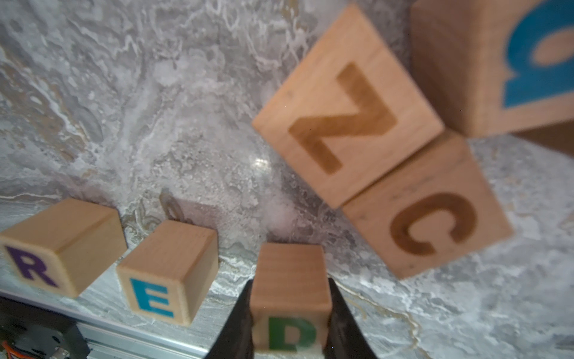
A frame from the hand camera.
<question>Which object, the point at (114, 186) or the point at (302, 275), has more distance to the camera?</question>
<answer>For the point at (114, 186) versus the point at (302, 275), the deeper object is the point at (114, 186).</answer>
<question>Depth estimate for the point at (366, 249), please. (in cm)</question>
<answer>The point at (366, 249) appears at a camera distance of 9 centimetres.</answer>
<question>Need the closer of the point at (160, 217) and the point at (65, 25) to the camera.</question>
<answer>In this photo, of the point at (160, 217) and the point at (65, 25), the one closer to the camera is the point at (65, 25).</answer>
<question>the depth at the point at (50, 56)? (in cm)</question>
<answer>The distance between the lens and the point at (50, 56) is 8 centimetres.</answer>
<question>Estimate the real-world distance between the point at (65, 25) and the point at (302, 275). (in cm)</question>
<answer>The real-world distance between the point at (65, 25) and the point at (302, 275) is approximately 12 centimetres.</answer>
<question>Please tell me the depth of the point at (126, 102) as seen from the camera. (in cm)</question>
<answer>Looking through the camera, the point at (126, 102) is about 8 centimetres away.</answer>
